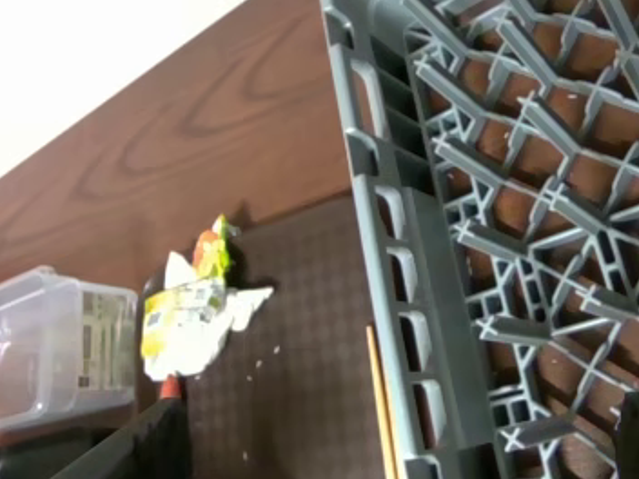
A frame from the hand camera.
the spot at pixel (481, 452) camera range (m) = 0.33
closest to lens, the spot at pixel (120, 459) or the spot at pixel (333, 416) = spot at pixel (120, 459)
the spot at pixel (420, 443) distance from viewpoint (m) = 0.29
